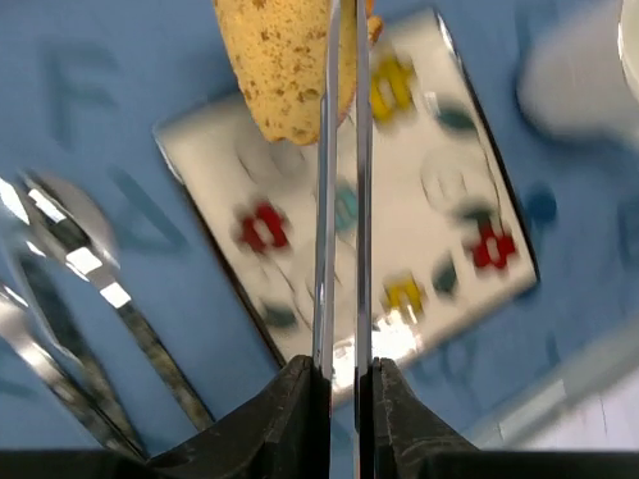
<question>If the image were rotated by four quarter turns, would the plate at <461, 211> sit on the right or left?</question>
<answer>Right</answer>
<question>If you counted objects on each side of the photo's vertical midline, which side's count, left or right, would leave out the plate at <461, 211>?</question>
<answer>Left</answer>
